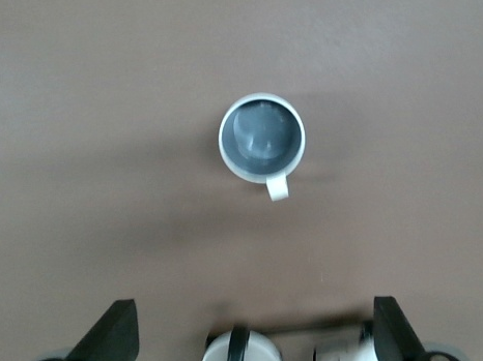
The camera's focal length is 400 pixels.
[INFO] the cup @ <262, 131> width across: 9.3 centimeters
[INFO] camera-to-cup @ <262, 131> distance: 46.4 centimeters
